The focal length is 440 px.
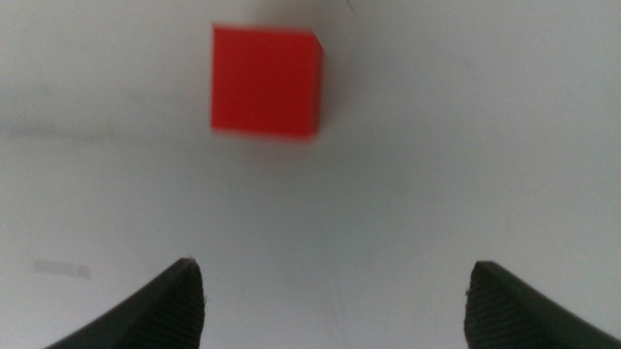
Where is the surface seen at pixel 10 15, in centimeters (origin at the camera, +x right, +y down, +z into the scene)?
(-18.3, -9.7, 26.7)

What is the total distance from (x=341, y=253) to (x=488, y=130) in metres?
0.115

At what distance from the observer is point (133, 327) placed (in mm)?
81

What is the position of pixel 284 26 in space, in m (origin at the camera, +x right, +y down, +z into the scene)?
(-0.015, -0.086, 0.256)

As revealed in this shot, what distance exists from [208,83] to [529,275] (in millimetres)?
227

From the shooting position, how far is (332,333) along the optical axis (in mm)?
285

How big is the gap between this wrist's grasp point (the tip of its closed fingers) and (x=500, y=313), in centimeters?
4.1

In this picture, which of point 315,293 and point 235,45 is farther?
point 315,293

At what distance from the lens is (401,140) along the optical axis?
25.9 cm

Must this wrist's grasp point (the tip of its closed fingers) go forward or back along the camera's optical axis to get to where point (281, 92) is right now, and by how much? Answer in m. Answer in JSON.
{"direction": "forward", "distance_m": 0.079}

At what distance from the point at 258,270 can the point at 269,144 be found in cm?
8.1

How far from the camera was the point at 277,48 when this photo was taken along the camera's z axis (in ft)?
0.635

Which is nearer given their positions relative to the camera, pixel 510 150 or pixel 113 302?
pixel 510 150

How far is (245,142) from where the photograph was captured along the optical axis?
0.892 ft

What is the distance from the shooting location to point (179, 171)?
0.280m

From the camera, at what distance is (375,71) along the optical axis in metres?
0.255

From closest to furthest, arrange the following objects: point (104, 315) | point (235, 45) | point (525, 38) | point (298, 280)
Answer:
point (104, 315) < point (235, 45) < point (525, 38) < point (298, 280)

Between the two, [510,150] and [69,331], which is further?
[69,331]

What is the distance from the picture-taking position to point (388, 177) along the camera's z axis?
0.263 m

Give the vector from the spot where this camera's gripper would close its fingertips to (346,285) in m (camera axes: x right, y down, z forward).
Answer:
(0.016, 0.040, 0.160)

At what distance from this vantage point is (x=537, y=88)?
9.97 inches

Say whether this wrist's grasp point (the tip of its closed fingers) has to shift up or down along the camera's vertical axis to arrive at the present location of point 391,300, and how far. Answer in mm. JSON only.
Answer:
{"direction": "down", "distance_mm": 48}

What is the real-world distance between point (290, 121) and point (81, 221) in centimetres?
17.7

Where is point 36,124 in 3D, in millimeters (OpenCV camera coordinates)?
(-173, -31, 279)

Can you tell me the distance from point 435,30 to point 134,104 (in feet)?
0.608

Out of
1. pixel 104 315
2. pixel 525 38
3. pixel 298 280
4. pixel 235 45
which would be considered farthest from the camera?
pixel 298 280

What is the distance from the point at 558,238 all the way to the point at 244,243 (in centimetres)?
19.2
